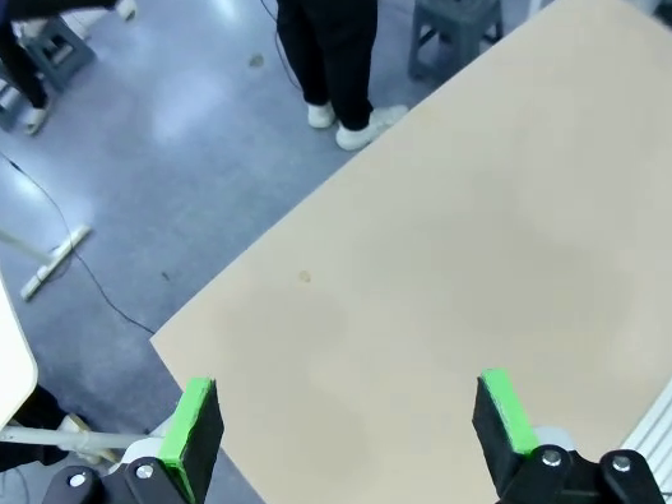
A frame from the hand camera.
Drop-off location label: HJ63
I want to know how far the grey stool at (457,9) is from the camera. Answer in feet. 4.8
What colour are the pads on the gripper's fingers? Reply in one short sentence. The pads are bright green.
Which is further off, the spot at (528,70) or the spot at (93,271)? spot at (93,271)
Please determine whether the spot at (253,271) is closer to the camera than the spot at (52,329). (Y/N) Y
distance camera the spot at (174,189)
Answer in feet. 6.4
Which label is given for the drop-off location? Label HJ63
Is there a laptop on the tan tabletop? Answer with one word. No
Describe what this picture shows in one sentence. A gripper with two fingers is held over an empty tan tabletop, with people's legs, stools and a cable on the grey floor beyond it.
